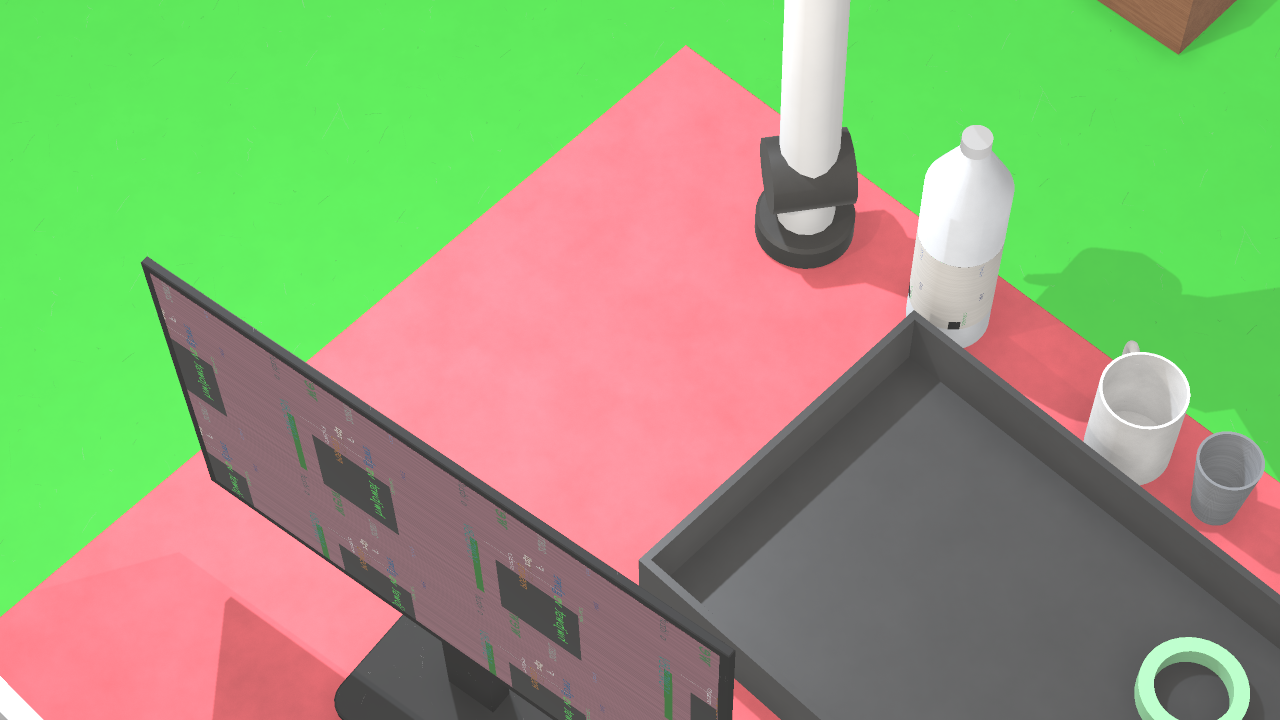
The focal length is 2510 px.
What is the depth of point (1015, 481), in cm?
253.6
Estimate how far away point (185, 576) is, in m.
2.494
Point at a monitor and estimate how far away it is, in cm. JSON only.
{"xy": [430, 549], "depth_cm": 214.4}
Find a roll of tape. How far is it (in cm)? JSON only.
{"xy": [1197, 655], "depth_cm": 241.4}
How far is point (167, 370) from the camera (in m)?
3.629
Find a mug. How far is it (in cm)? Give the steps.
Position in the image: (1141, 403)
Endpoints: (1118, 468), (1156, 354)
Size in the image = sqrt((1156 - 1118)^2 + (468 - 354)^2) = 120 px
Real size: about 11.9 cm
Distance from the camera = focal length * real size / size in the image = 2510 * 11.9 / 120 = 248.9 cm
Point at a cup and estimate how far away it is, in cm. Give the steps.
Position in the image: (1224, 476)
Endpoints: (1195, 514), (1246, 437)
Size in the image = sqrt((1246 - 1195)^2 + (514 - 437)^2) = 92 px
Real size: about 9.4 cm
Distance from the camera = focal length * real size / size in the image = 2510 * 9.4 / 92 = 256.5 cm
